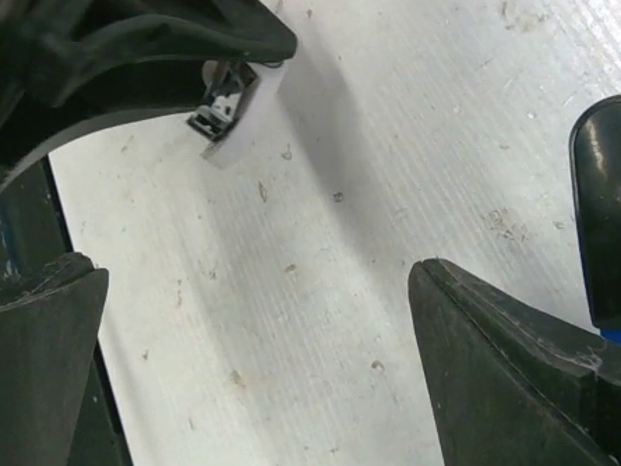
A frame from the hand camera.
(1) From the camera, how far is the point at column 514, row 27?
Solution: 0.243 metres
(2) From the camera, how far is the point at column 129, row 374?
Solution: 0.362 metres
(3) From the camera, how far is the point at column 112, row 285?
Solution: 0.374 metres
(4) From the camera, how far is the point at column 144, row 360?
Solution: 0.355 metres
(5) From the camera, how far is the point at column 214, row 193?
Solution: 0.329 metres
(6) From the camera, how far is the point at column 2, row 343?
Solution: 0.093 metres
